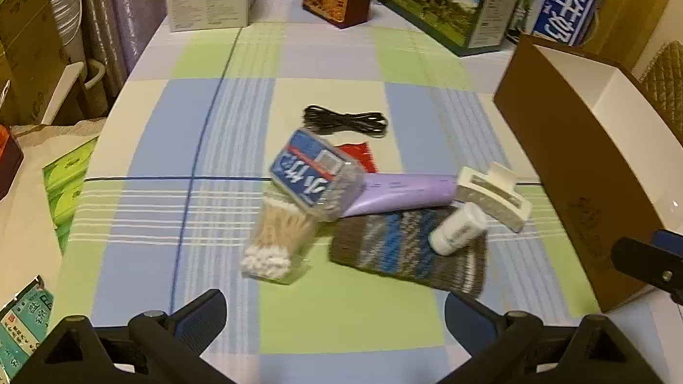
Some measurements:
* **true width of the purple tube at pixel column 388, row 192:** 3.2 cm
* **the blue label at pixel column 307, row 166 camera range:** 30.4 cm
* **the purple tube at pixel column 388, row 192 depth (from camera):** 31.2 cm
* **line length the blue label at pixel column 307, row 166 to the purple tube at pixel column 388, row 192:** 7.3 cm
